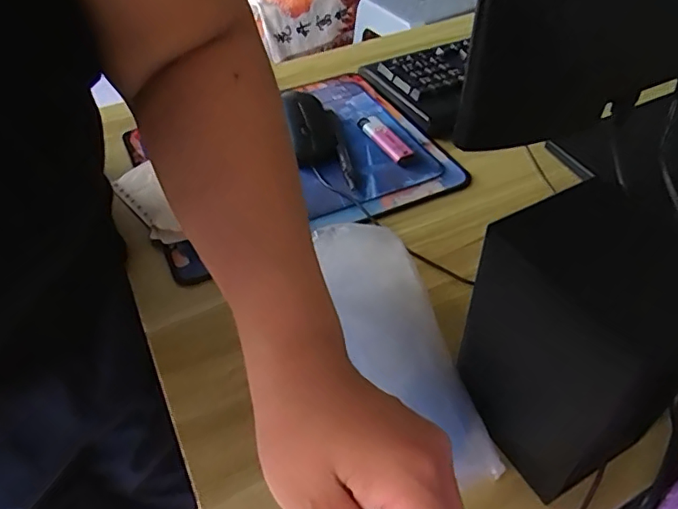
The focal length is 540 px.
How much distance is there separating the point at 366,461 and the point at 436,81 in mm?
473

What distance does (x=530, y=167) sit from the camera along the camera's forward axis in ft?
1.67

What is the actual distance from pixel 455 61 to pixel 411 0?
957mm

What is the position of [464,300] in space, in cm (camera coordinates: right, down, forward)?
(9.5, 3.5, 41.0)

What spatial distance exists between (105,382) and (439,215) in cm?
31.9

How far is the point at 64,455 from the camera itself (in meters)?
0.45

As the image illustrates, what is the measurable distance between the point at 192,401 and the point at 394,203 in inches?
9.57

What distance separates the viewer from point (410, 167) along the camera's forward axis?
0.51 metres

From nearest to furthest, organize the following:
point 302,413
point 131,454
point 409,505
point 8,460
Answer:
point 409,505 → point 302,413 → point 8,460 → point 131,454

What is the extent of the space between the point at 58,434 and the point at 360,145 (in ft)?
1.24

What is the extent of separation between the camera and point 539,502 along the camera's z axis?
30.7 centimetres

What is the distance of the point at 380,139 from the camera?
1.776 ft

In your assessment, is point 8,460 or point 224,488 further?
point 8,460

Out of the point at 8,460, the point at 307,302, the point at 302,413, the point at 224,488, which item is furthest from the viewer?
the point at 8,460

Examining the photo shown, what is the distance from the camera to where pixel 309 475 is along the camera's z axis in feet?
0.65

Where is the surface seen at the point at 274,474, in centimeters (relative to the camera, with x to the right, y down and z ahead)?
(-2.5, 8.5, 20.8)

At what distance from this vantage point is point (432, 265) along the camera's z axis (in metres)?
0.44

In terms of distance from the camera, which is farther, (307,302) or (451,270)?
(451,270)

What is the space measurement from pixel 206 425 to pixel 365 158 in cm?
30.1

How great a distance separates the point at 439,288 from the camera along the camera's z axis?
0.42 m

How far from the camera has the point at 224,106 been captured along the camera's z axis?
0.882ft

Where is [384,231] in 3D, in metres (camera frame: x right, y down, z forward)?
(0.033, -0.017, 0.390)

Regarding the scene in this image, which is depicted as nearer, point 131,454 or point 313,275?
point 313,275
